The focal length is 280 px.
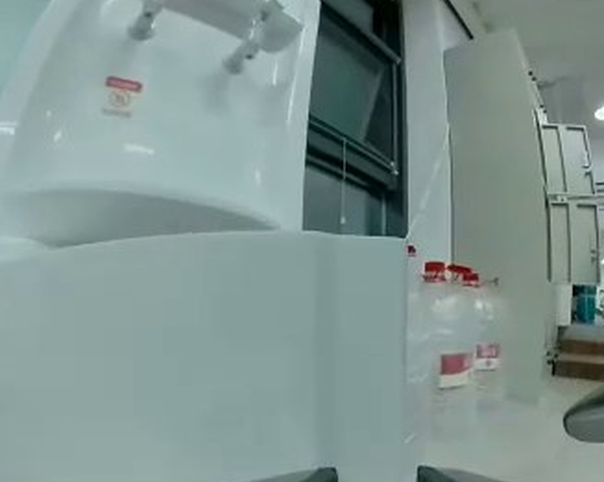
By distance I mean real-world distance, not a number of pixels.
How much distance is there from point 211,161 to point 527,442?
91.6 cm

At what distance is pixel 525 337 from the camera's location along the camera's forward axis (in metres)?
0.814

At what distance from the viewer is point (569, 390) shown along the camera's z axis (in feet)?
2.512

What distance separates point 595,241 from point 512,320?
0.639 metres

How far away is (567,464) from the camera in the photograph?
308 millimetres

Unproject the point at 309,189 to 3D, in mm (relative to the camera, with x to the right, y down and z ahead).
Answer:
(30, -236, 1329)

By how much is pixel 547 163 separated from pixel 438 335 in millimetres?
1177

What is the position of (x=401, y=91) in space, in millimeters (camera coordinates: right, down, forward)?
(527, -902, 1572)

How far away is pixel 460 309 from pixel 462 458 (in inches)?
16.40

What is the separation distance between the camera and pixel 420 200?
1.344 meters

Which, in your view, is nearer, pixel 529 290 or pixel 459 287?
pixel 459 287

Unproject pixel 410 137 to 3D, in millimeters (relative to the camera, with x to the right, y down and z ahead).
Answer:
(555, -585, 1471)

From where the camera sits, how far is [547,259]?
85.3 cm

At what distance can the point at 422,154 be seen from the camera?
1394 mm

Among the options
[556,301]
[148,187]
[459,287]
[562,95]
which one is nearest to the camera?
[148,187]

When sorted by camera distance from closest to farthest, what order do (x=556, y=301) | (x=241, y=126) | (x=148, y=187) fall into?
1. (x=148, y=187)
2. (x=241, y=126)
3. (x=556, y=301)

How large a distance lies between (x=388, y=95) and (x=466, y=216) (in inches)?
35.37

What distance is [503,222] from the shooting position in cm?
100.0

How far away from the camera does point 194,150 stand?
28.9 centimetres

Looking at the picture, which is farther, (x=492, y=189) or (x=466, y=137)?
(x=466, y=137)

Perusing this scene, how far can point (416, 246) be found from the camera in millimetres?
1301

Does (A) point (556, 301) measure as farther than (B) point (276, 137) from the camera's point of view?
Yes

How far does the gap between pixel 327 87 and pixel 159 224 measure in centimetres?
146.8
